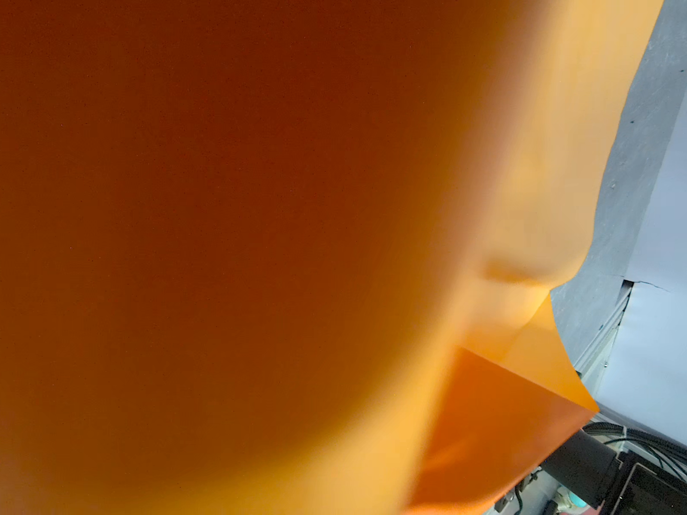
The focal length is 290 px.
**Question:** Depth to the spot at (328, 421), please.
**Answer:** 10.6 cm.

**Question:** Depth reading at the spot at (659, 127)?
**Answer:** 31.7 cm.

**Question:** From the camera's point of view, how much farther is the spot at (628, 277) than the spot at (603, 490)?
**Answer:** 19.3 cm.

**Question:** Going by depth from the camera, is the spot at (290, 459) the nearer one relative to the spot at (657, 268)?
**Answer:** Yes.

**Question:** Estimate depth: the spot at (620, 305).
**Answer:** 50.2 cm.

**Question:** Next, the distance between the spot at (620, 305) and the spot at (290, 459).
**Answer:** 61.5 cm.

